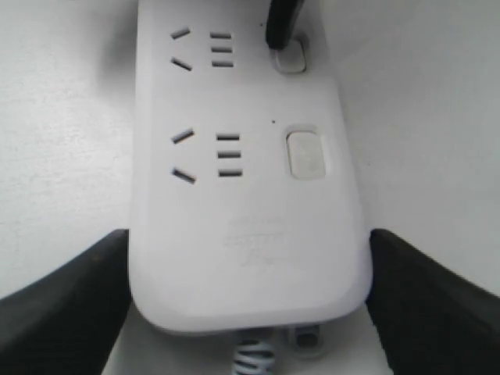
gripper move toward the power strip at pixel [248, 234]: Left 2 mm / up 13 mm / forward 0 mm.
